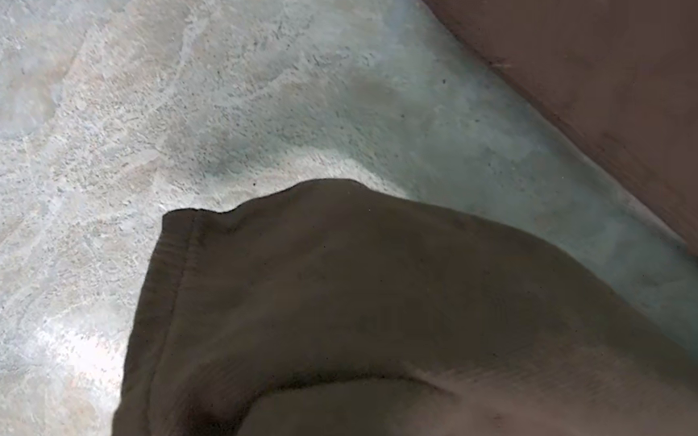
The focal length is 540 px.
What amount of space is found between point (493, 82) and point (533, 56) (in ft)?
0.068

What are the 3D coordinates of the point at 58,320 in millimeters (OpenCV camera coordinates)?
(-153, 51, 264)

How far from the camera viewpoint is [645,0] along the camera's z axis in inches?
11.37

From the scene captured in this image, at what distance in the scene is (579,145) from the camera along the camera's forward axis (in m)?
0.295

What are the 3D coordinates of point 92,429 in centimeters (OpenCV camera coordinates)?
(-13.7, 10.5, 27.3)

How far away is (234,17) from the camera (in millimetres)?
263

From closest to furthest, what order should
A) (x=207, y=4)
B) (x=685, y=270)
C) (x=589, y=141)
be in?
(x=207, y=4) → (x=589, y=141) → (x=685, y=270)

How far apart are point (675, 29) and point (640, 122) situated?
1.70 inches

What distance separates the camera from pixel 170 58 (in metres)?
0.259

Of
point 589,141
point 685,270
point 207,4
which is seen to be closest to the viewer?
point 207,4

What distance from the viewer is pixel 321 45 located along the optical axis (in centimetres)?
27.2

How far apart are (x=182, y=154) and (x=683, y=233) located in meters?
0.251

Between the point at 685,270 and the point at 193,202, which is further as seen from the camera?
the point at 685,270

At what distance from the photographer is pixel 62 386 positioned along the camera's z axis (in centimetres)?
26.8

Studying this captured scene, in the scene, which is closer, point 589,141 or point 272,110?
point 272,110

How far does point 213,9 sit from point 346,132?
8.9 centimetres

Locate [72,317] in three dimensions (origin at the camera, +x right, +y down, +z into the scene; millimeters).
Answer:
(-145, 49, 265)

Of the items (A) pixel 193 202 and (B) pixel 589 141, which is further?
(B) pixel 589 141

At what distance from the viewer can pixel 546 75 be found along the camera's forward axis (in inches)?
11.29

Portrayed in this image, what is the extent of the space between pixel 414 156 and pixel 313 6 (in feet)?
0.287

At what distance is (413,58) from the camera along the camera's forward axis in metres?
0.281

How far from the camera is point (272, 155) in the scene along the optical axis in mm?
274

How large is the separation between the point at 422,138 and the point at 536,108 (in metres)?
0.056
